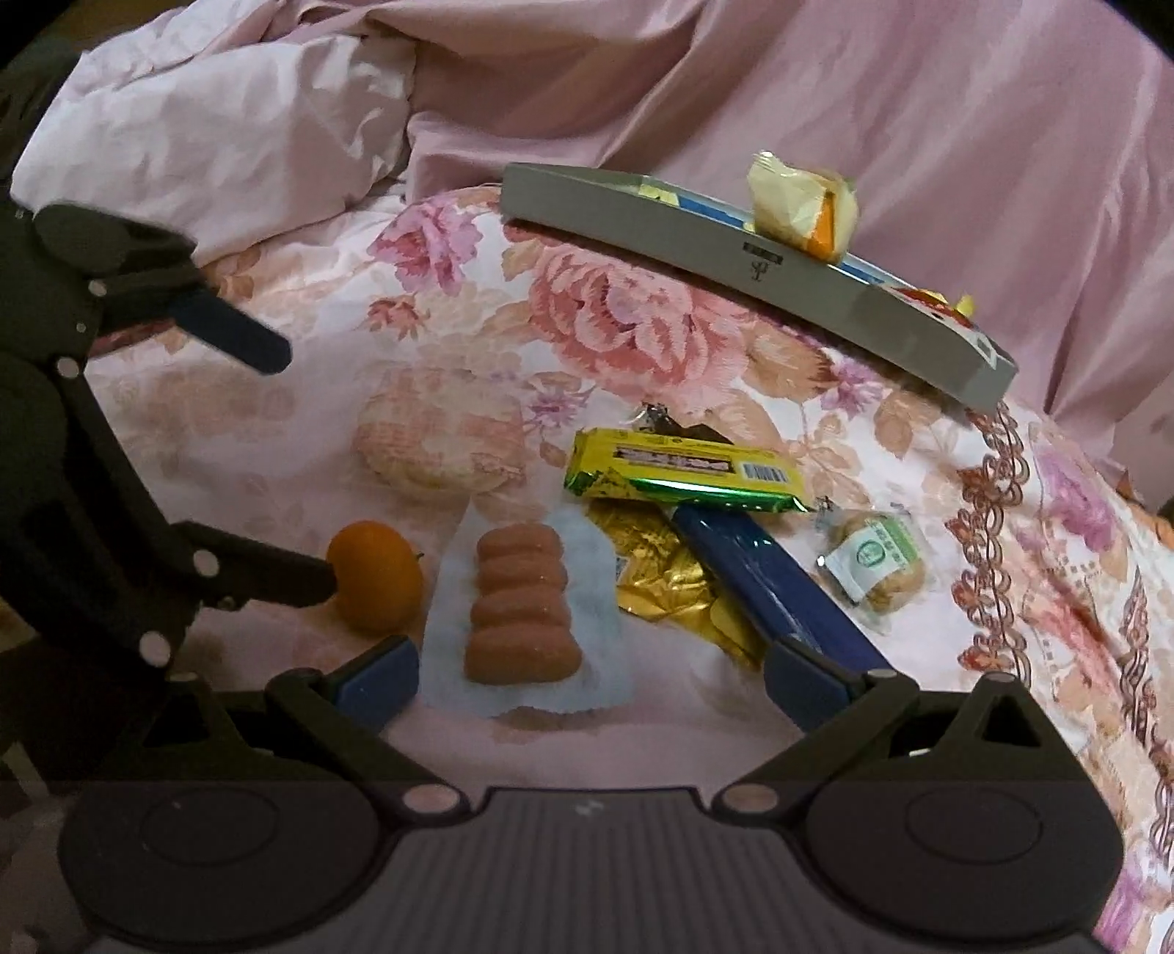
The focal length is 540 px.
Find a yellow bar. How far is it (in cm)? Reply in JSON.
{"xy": [682, 470], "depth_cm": 22.5}
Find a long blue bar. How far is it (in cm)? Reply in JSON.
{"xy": [763, 587], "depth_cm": 18.1}
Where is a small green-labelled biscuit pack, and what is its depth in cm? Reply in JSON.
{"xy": [877, 561], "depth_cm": 21.7}
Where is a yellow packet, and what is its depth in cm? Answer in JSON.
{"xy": [799, 201], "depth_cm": 23.4}
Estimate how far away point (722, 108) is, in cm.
46.8
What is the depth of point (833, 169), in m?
0.447
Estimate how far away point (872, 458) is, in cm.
29.7
